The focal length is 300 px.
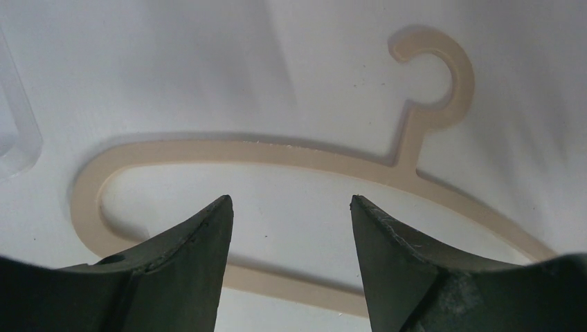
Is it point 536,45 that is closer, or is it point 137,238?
point 137,238

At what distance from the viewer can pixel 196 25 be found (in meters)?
0.21

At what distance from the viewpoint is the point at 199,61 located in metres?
0.21

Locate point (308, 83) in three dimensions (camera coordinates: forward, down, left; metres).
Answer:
(0.221, -0.062, -0.010)

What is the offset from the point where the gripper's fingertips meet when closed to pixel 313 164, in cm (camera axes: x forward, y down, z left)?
(7.0, -2.0, -1.6)

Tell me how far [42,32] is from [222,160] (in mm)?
141

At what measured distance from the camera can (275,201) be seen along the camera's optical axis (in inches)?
8.48

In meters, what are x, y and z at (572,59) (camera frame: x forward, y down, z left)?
(0.262, -0.095, -0.247)

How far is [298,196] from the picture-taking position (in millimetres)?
218

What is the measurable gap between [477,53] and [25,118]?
0.33 m

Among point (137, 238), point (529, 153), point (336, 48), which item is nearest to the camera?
point (137, 238)

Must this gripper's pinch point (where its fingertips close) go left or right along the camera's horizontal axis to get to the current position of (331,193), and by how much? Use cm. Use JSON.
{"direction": "right", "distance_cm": 2.9}

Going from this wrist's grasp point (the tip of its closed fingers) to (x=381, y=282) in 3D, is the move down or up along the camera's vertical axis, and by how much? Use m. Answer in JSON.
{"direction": "down", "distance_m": 0.021}

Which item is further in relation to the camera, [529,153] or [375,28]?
[529,153]

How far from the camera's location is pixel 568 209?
25.8cm

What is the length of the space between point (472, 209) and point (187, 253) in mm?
234

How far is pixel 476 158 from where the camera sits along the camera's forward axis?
24.4cm

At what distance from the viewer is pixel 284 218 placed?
216 millimetres

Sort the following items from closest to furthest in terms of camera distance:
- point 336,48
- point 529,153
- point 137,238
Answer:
point 137,238, point 336,48, point 529,153

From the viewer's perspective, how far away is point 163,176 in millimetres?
203

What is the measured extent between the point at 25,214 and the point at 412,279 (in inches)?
9.08

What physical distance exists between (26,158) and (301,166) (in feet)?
0.55

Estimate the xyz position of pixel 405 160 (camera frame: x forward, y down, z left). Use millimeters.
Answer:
(230, -5, -86)

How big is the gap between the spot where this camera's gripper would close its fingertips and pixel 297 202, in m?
0.07

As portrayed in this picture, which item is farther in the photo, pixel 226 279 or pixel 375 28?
pixel 375 28

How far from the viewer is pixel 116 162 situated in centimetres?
19.7

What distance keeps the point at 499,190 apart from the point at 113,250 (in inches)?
11.73
